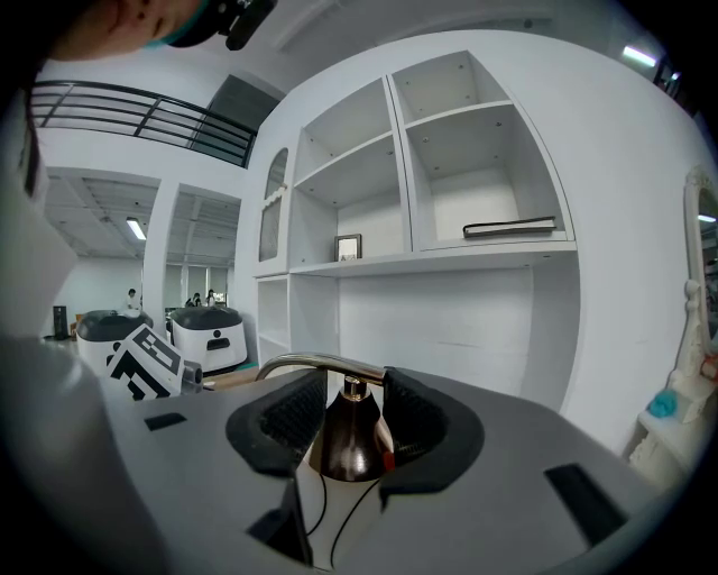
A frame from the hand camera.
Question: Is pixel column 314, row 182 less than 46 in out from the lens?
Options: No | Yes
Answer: Yes

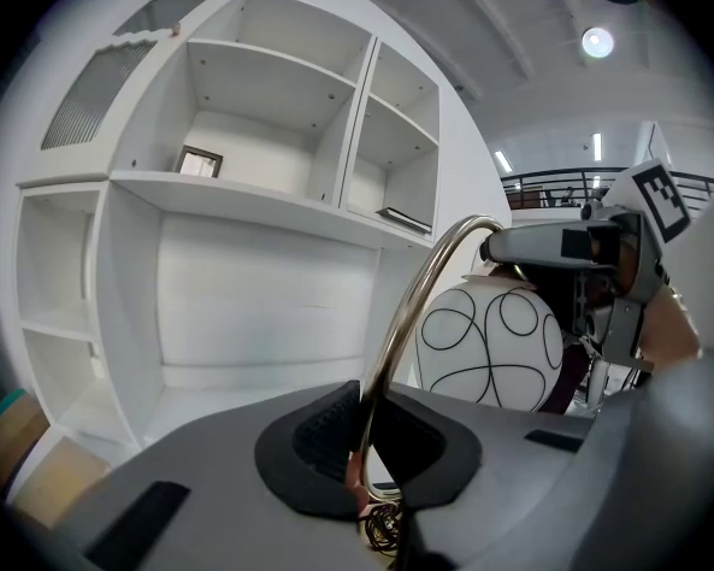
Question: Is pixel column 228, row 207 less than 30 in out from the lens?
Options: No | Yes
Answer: Yes

